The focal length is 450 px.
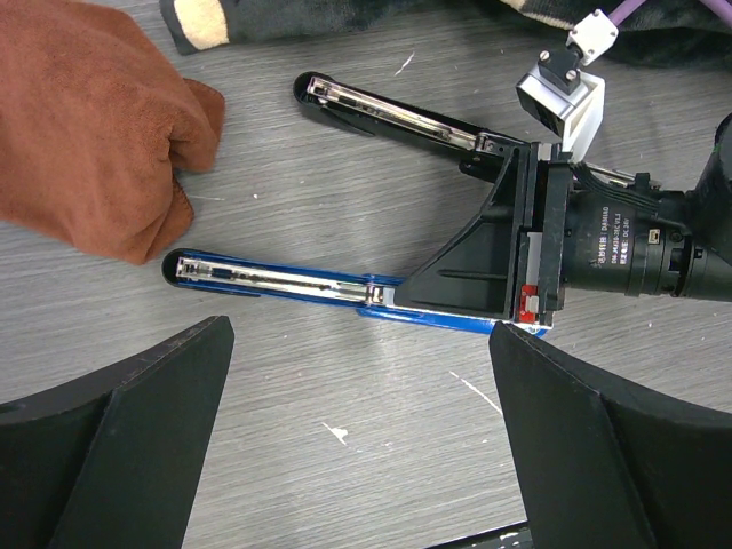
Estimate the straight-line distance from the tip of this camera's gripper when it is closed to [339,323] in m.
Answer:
0.19

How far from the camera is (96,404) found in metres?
0.08

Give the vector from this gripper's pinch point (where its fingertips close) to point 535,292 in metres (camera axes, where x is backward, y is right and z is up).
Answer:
(-0.087, 0.092, 0.008)

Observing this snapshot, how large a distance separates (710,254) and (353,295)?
0.20 m

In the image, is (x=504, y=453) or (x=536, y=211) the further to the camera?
(x=504, y=453)

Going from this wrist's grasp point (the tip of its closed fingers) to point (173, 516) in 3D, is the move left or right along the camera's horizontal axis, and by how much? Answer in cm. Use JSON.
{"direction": "left", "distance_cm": 4.3}

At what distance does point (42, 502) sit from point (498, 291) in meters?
0.24

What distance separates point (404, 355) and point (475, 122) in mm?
194

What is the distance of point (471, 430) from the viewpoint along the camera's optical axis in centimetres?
34.6

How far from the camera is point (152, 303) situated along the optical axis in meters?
0.33

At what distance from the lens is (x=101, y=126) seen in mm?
244

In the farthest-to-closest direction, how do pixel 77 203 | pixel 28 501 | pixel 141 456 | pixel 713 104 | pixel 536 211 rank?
1. pixel 713 104
2. pixel 77 203
3. pixel 536 211
4. pixel 141 456
5. pixel 28 501

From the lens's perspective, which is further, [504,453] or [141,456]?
[504,453]

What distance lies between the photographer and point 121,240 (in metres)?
0.28

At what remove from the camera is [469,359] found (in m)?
0.35

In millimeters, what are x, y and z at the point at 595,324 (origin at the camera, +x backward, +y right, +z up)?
(-363, 186, -39)

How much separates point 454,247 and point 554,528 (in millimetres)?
191

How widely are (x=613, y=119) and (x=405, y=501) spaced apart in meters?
0.35

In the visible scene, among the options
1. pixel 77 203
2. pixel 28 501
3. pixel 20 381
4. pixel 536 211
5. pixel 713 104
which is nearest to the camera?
pixel 28 501

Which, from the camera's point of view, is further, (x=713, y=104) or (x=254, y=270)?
(x=713, y=104)

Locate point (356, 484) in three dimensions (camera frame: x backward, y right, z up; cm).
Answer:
(-33.4, -0.8, -15.6)

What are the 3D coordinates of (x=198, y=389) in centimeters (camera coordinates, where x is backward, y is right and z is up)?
(-11.9, -4.5, -3.0)

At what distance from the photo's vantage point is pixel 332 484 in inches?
13.07

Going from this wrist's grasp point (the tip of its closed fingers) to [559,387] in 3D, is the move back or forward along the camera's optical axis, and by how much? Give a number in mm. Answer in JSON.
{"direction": "back", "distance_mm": 52}

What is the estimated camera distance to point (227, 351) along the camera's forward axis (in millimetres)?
145

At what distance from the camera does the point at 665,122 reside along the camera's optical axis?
382 mm

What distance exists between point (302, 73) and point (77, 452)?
334 mm
